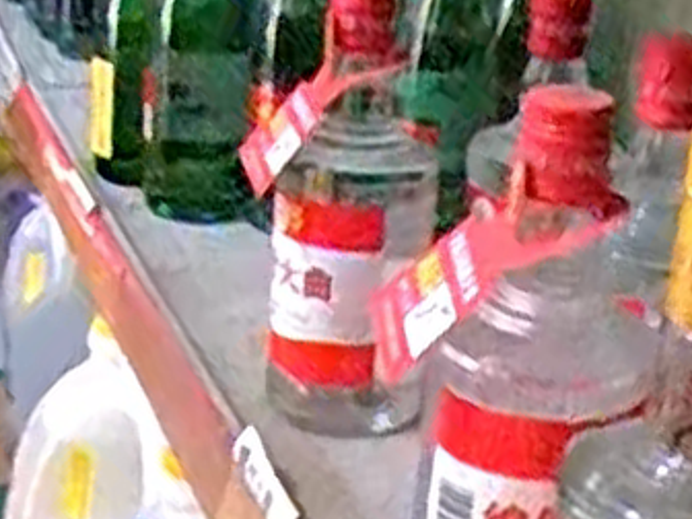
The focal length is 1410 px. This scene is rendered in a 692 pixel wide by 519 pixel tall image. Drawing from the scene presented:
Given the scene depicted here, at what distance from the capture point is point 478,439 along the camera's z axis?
46.6cm

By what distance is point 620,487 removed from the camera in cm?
41.6

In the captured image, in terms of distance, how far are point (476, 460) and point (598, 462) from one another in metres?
0.056

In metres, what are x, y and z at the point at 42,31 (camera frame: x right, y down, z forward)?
(-0.294, -0.221, 1.395)

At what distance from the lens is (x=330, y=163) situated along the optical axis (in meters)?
0.642

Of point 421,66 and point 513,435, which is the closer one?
point 513,435

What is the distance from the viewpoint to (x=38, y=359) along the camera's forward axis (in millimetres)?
1434

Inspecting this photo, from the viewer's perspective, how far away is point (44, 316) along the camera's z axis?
1.392 m

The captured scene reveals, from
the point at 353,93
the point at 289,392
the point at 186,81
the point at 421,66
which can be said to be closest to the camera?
the point at 353,93

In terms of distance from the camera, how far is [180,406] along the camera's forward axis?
734mm

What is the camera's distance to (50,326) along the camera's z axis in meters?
1.407

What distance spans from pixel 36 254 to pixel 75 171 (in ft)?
1.257

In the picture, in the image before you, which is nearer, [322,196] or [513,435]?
[513,435]

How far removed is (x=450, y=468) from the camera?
481 millimetres

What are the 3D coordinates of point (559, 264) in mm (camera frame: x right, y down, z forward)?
(69, 2, 452)

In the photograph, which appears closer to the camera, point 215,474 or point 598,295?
point 598,295

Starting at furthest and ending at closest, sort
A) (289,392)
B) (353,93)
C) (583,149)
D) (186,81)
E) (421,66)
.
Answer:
(186,81) → (421,66) → (289,392) → (353,93) → (583,149)

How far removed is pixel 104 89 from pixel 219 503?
455 mm

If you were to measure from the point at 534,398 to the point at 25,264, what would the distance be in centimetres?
99.2

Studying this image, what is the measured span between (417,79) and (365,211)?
21.9 cm

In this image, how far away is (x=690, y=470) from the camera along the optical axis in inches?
16.10

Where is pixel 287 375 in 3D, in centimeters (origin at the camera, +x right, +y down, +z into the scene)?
(-2.9, 5.8, 70.6)

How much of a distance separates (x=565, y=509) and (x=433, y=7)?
0.469 meters
